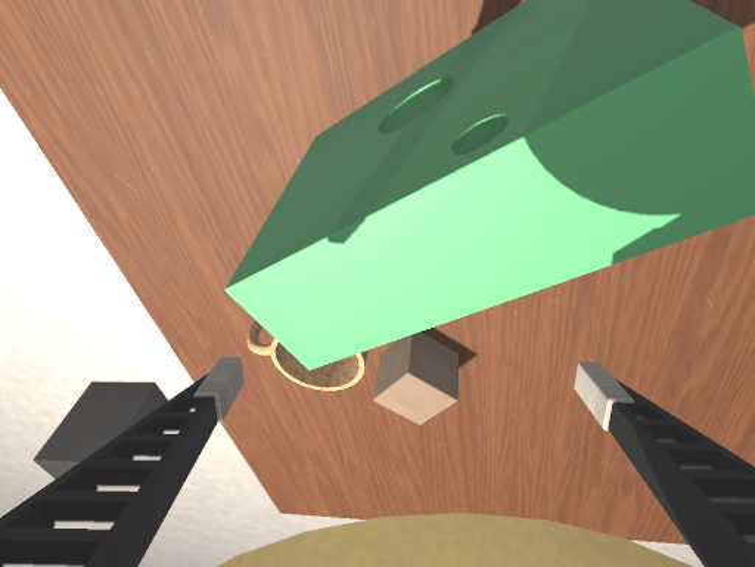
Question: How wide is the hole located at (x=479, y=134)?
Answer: 24 mm

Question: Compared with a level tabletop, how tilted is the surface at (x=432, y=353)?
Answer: 90°

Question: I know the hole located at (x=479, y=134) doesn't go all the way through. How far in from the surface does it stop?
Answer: 6 mm

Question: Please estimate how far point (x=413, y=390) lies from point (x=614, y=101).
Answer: 339 mm

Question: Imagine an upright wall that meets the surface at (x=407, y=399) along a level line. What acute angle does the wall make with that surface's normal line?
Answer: 0°

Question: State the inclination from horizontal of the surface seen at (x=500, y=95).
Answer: 90°

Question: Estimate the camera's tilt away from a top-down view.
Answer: 41°

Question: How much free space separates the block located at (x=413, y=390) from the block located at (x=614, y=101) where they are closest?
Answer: 148 mm

